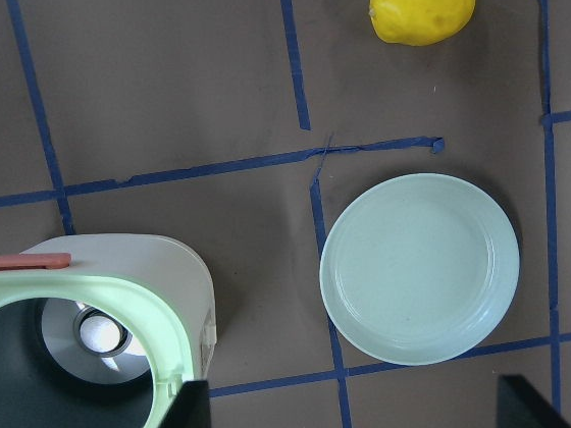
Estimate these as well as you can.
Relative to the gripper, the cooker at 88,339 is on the left.
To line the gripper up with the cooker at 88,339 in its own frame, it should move 8.5 in to the left and 3.0 in down.
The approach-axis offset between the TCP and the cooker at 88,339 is 10.1 in.
